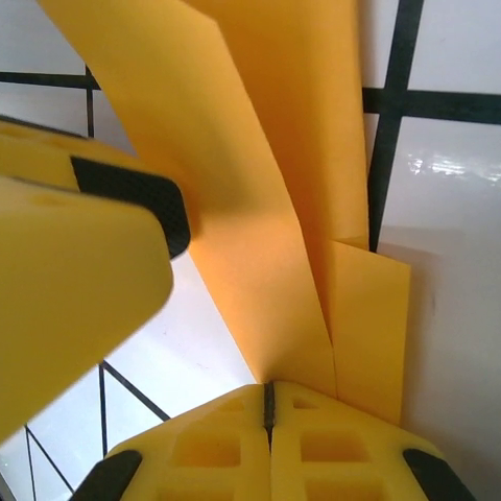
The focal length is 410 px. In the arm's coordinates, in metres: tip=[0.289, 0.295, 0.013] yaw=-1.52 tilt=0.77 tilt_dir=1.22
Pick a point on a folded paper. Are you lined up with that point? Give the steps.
Folded paper: pixel (272, 188)
Going straight down, the gripper lands at: (281, 400)
Offset right in the image ≈ 0.007 m (measured in the arm's xy plane; from this camera angle, the point appears left of the landing spot)
Offset up in the image ≈ 0.049 m
Image right, in the arm's axes = (cos(yaw), sin(yaw)) = (cos(-1.52), sin(-1.52)) = (0.051, -0.999)
Image up, in the arm's axes = (-sin(yaw), cos(yaw)) = (0.999, 0.051)
Move = offset right · image right + offset up · image up = 0.007 · (0.051, -0.999) + 0.049 · (0.999, 0.051) = (0.049, -0.004) m
Target = tip + move = (0.289, 0.295) + (0.049, -0.004) = (0.338, 0.291) m
Length of the move = √(0.049² + (-0.004)²) = 0.049 m
Lined up (within 0.02 m)? 0.049 ≥ 0.02, so no
